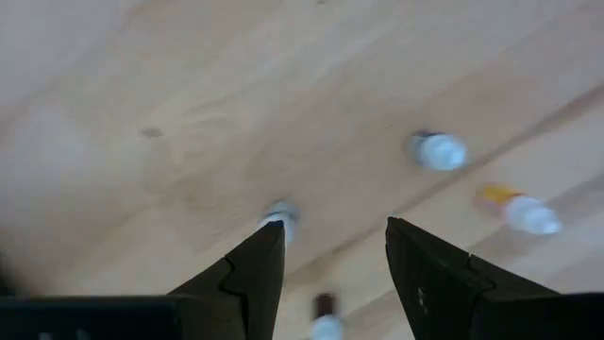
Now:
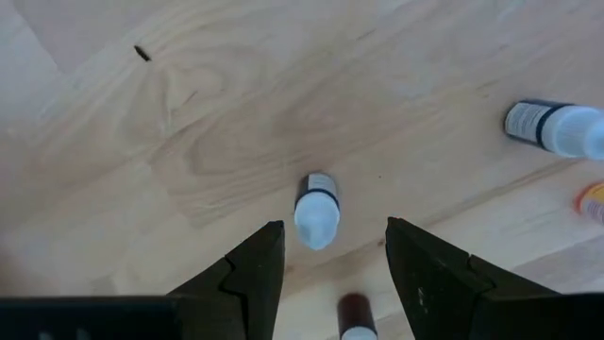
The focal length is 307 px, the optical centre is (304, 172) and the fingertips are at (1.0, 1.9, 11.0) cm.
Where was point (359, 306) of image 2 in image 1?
[330, 303]
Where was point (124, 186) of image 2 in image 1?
[143, 226]
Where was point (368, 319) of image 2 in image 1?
[338, 313]
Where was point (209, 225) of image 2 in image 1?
[207, 249]
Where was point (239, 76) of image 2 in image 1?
[218, 139]
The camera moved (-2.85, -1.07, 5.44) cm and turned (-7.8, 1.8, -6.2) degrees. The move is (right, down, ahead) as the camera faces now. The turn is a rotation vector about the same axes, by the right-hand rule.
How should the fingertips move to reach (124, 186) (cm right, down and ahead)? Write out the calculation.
Same point in image 1: (143, 226)
Lens distortion: small
With the camera's turn undone = (143, 226) rotated by (7.8, -1.8, 6.2) degrees = (130, 166)
Parallax in y = 166 - 186 = -20 px
Pixels from centre = 166 - 172 = -6 px
Depth = (focal length * move down - pixels from centre * move ahead) / parallax = (307 * (-1.07) - (-6) * 5.44) / (-20) = (-328.49 - (-32.64)) / (-20) = -295.85 / (-20) = 14.8 cm
Right of the camera = (x - centre x) * depth / focal length = (124 - 304) * 14.8 / 307 = -8.7 cm
Down from the camera = (y - centre y) * depth / focal length = (186 - 172) * 14.8 / 307 = 0.7 cm
Offset = (right, down, depth) - fingertips = (-8.7, 0.7, 14.8) - (1.0, 1.9, 11.0) = (-9.7, -1.2, 3.8) cm
Between the fingers? no
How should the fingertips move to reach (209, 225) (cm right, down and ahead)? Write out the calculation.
Same point in image 1: (207, 249)
Lens distortion: small
With the camera's turn undone = (207, 249) rotated by (7.8, -1.8, 6.2) degrees = (193, 195)
Parallax in y = 195 - 225 = -30 px
Pixels from centre = 195 - 172 = 23 px
Depth = (focal length * move down - pixels from centre * move ahead) / parallax = (307 * (-1.07) - 23 * 5.44) / (-30) = (-328.49 - 125.12) / (-30) = -453.61 / (-30) = 15.1 cm
Right of the camera = (x - centre x) * depth / focal length = (209 - 304) * 15.1 / 307 = -4.7 cm
Down from the camera = (y - centre y) * depth / focal length = (225 - 172) * 15.1 / 307 = 2.6 cm
Offset = (right, down, depth) - fingertips = (-4.7, 2.6, 15.1) - (1.0, 1.9, 11.0) = (-5.7, 0.7, 4.1) cm
Between the fingers? no
